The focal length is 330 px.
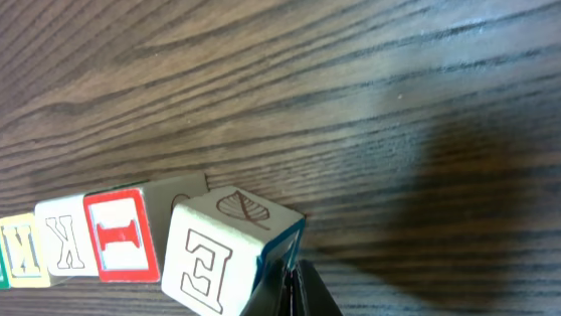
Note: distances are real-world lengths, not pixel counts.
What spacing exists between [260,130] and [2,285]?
0.13 metres

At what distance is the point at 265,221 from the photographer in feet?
0.32

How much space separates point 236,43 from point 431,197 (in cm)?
8.1

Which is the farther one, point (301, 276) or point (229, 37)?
point (229, 37)

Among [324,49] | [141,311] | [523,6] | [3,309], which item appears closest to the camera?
[523,6]

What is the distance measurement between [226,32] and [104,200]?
0.230ft

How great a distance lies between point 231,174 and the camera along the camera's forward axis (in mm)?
121

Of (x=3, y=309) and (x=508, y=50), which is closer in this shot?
(x=508, y=50)

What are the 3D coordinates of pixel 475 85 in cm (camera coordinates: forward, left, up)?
(8.4, -5.1, 1.9)

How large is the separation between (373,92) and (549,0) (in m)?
0.05

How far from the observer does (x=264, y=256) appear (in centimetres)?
8.5

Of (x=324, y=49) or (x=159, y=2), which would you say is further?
(x=159, y=2)

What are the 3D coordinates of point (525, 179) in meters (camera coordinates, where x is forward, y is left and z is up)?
(0.081, -0.063, -0.006)

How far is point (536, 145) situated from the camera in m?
0.08

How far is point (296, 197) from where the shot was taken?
0.362 ft

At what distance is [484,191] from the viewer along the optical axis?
0.09 m

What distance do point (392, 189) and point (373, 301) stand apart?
3.7 cm

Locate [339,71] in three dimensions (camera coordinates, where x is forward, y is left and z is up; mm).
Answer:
(99, -18, 26)

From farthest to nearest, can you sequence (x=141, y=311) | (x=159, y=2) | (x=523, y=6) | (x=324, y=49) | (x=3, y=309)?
1. (x=3, y=309)
2. (x=141, y=311)
3. (x=159, y=2)
4. (x=324, y=49)
5. (x=523, y=6)

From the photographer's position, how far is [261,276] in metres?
0.09

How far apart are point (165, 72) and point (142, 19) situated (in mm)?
25

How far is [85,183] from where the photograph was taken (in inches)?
6.24

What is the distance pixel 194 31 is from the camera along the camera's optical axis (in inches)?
4.77
